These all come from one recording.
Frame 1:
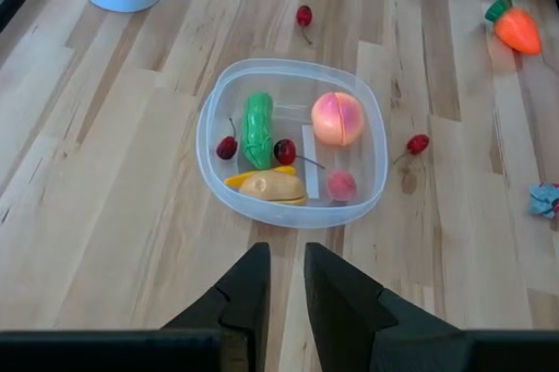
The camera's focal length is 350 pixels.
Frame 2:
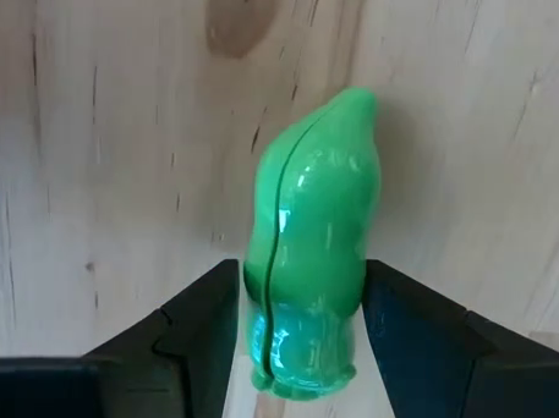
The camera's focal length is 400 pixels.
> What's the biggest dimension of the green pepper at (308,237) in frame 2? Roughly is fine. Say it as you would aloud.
seven centimetres
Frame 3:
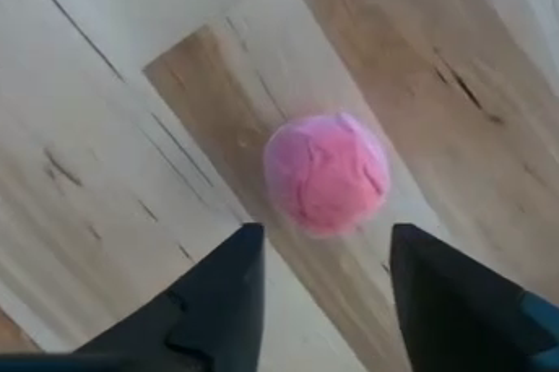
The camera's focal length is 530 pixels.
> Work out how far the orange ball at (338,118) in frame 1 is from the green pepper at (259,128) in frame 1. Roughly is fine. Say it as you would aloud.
eight centimetres
